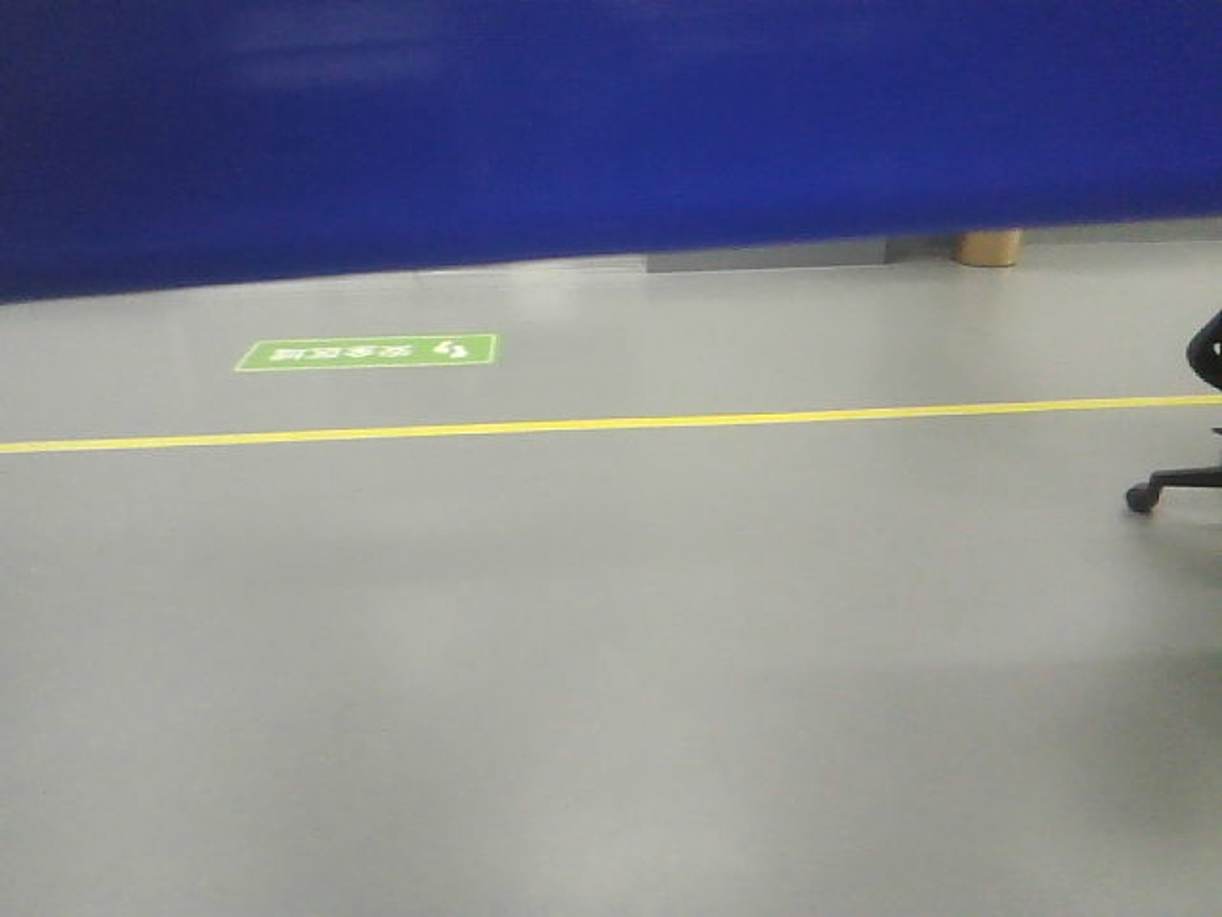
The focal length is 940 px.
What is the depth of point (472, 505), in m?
2.00
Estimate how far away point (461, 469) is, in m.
2.14
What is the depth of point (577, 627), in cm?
162.6
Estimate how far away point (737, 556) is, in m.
1.83
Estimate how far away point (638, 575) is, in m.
1.77
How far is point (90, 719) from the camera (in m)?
1.43
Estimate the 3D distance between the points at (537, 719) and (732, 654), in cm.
33.7
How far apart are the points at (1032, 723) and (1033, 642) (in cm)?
19.7
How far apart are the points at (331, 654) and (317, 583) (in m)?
0.22
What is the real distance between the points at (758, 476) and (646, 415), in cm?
40.6
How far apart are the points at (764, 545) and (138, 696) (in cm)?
112.1
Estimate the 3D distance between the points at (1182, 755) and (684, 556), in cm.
84.7
